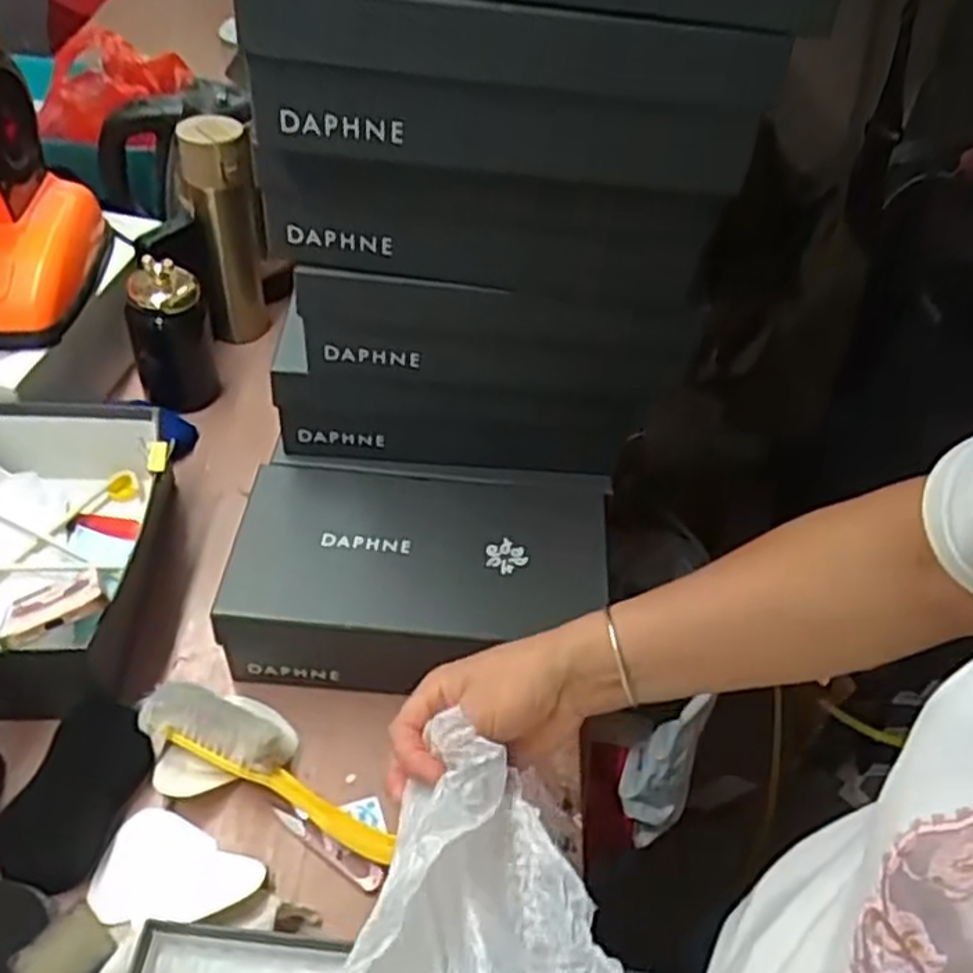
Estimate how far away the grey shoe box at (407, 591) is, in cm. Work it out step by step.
Endpoints: (225, 567), (606, 600)
Physical size ≈ 31.8 cm
Size in the image = √((606 − 225)² + (600 − 567)²) = 382 px
Focal length ≈ 870 px
Depth = focal length × physical size ÷ size in the image = 870 × 31.8 ÷ 382 = 72.4 cm
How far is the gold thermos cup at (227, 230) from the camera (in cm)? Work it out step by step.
Endpoints: (210, 114), (235, 344)
Physical size ≈ 24.9 cm
Size in the image = √((235 − 210)² + (344 − 114)²) = 231 px
Depth = focal length × physical size ÷ size in the image = 870 × 24.9 ÷ 231 = 93.8 cm
